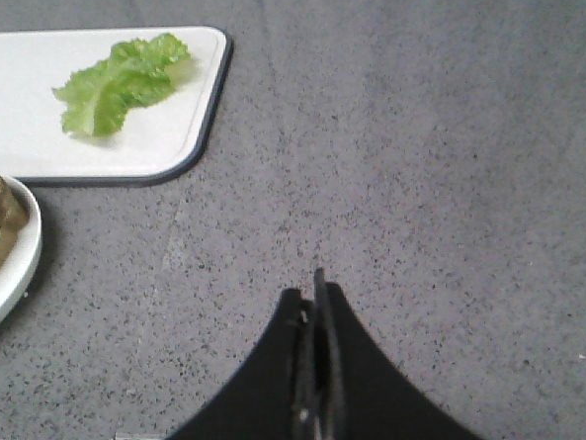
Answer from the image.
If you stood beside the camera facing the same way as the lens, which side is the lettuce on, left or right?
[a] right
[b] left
[b]
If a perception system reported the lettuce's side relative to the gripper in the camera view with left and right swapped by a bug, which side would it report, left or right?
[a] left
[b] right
[b]
